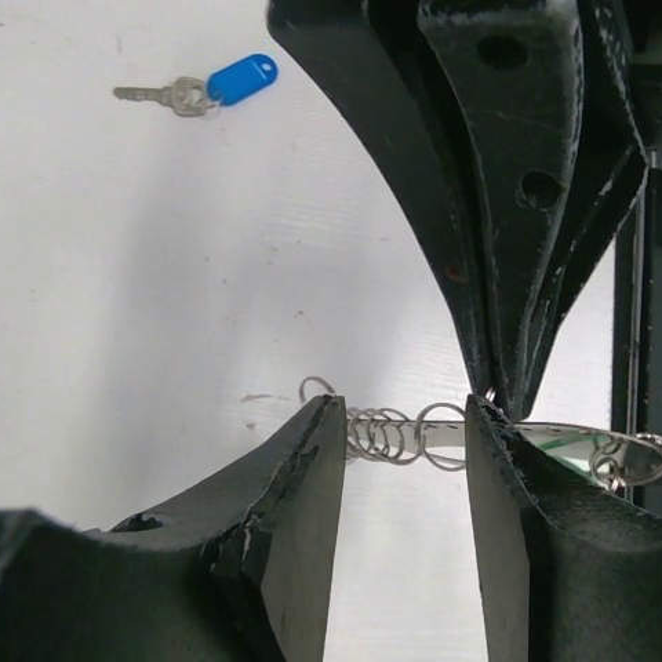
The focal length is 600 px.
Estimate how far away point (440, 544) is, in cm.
35.8
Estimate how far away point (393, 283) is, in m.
0.381
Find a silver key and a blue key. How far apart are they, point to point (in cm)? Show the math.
Silver key: pixel (181, 97), depth ≈ 36.7 cm
Blue key: pixel (246, 76), depth ≈ 37.5 cm
Difference across the image ≈ 4.1 cm
Depth difference = 37.5 - 36.7 = 0.8 cm
Straight-line distance = √(difference across the image² + depth difference²) = √(4.1² + 0.8²) = 4.2 cm
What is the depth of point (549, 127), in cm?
10.1
